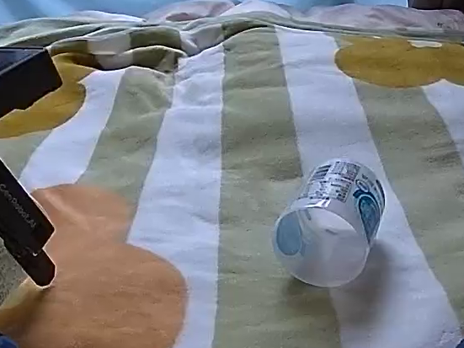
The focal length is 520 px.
Considering only width, is the blue-labelled cup too wide to pass between fingers opened to 3.9 centimeters? Yes or no? Yes.
Determine whether the blue-labelled cup must move left or right to become horizontally centred in the image. left
